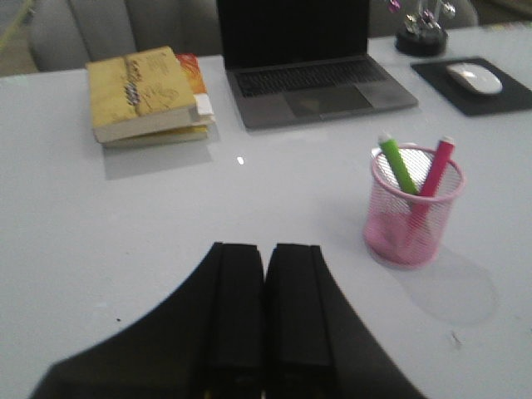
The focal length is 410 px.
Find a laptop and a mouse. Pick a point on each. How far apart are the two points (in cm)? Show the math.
Laptop: at (298, 62), depth ≈ 81.8 cm
Mouse: at (474, 76), depth ≈ 72.6 cm
Gap across the image ≈ 30.8 cm
Depth gap = 81.8 − 72.6 = 9.2 cm
Distance = √(gap across the image² + depth gap²) = √(30.8² + 9.2²) = 32.1 cm
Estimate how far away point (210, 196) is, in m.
0.53
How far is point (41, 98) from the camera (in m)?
0.74
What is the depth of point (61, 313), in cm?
40.2
